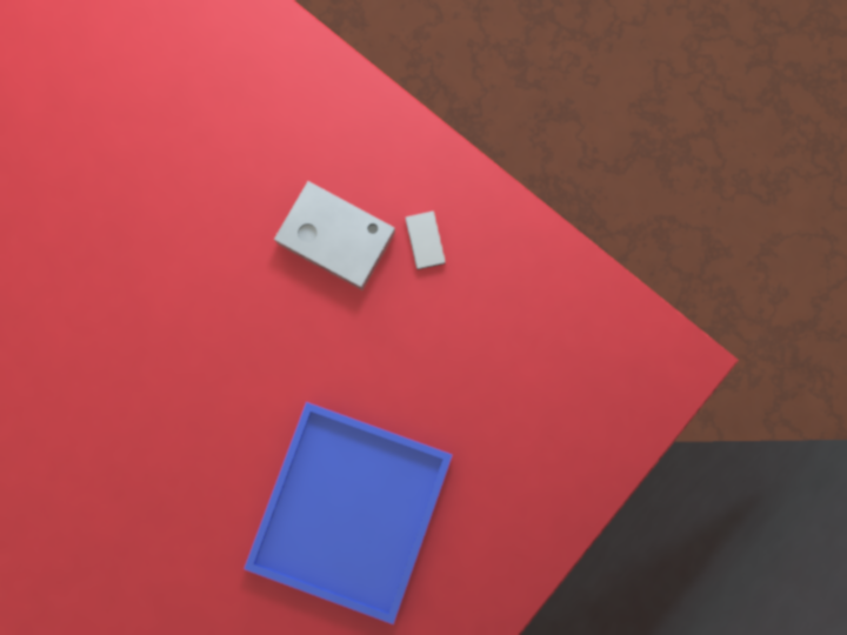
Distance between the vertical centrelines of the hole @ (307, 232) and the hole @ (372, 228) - 6.3 cm
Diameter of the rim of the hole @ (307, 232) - 1.9 cm
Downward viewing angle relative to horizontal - 82 degrees
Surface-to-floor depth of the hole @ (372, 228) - 0.8 cm
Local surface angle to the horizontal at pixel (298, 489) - 0 degrees
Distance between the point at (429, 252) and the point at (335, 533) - 28.4 cm
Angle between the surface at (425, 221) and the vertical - 90 degrees
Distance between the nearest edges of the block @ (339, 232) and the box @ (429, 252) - 1.3 cm
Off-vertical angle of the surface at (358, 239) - 90 degrees
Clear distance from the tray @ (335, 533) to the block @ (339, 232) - 12.1 cm
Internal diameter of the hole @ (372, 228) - 1.1 cm
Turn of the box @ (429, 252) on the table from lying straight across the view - 77 degrees
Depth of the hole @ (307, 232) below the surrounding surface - 0.5 cm
